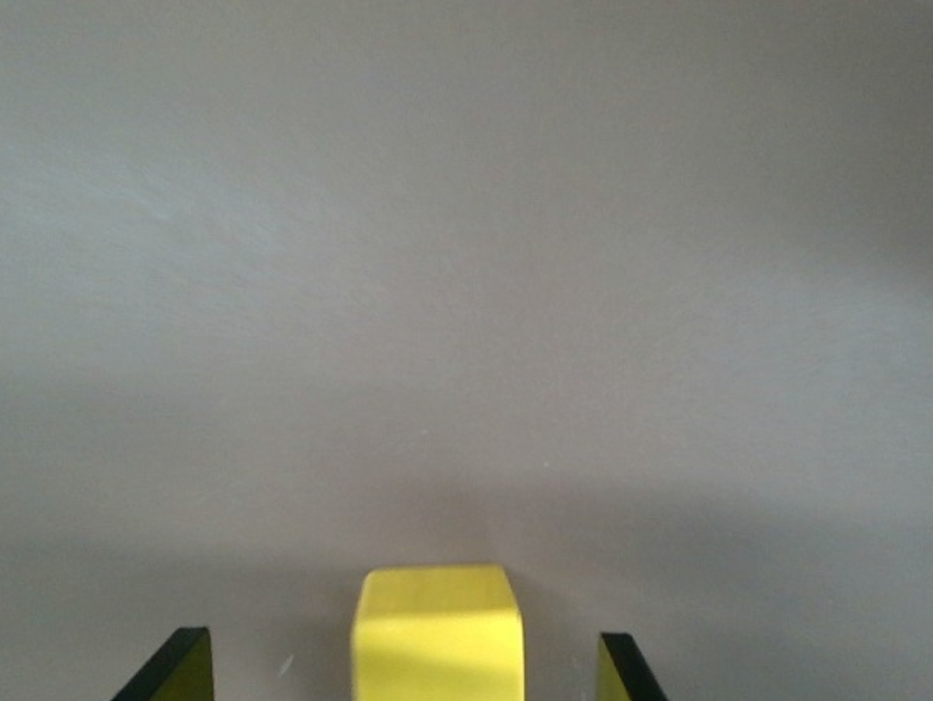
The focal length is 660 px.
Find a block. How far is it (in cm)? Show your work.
Location: (436, 671)
Endpoints: (351, 678), (524, 669)
Span in pixels = √((524 − 351)² + (678 − 669)²) = 173 px
Physical span ≈ 5.1 cm
Depth = focal length × physical span ÷ span in pixels = 660 × 5.1 ÷ 173 = 19.5 cm
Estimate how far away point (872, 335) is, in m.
0.23
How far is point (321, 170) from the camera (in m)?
0.23
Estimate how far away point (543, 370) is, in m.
0.23
